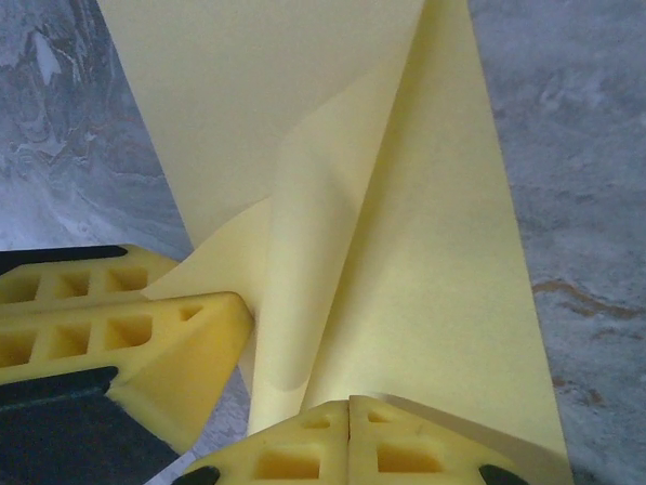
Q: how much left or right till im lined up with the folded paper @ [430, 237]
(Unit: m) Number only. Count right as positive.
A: +0.014
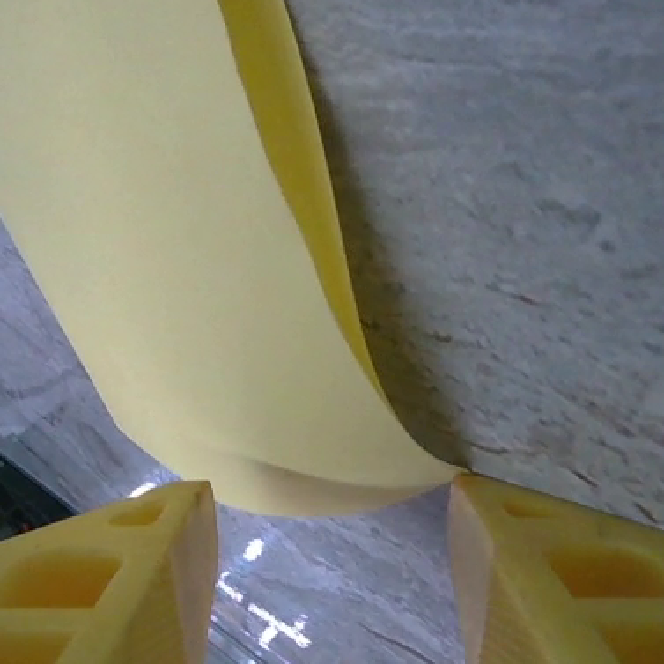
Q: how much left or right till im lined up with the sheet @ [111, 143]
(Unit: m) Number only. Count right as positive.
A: -0.031
